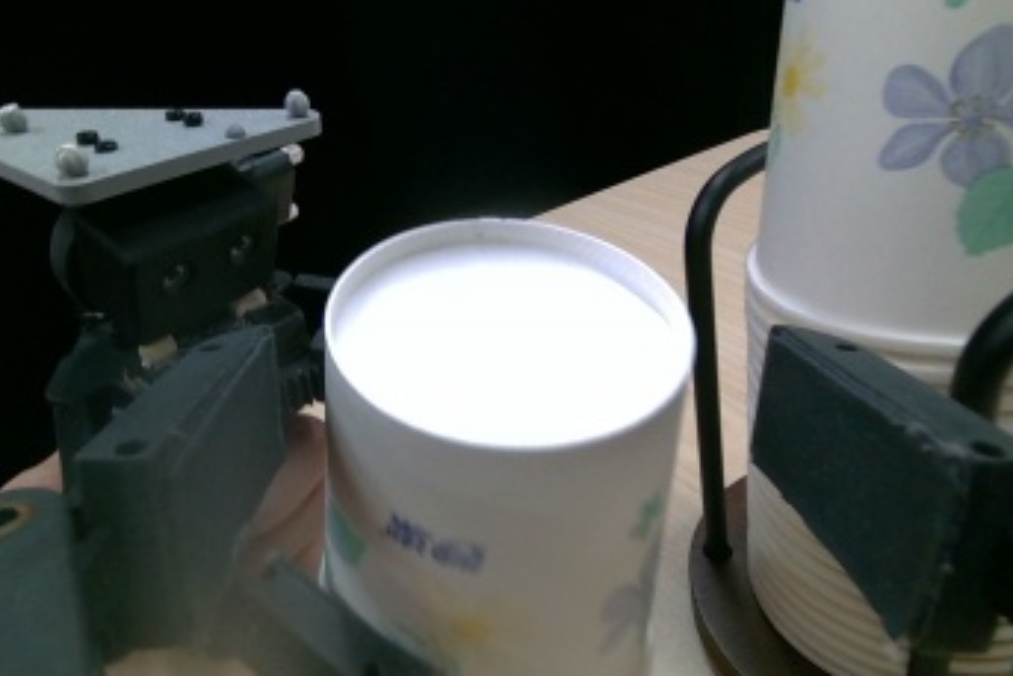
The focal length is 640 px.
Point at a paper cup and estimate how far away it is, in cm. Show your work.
Position in the image: (509, 340)
Edge pixels: (332, 447), (674, 447)
Apparent size = 674 - 332 = 342 px
Real size ≈ 4.9 cm
Distance from the camera = focal length * real size / apparent size = 640 * 4.9 / 342 = 9.2 cm
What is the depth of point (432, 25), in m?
0.731
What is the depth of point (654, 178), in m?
0.538
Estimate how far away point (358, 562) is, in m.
0.099
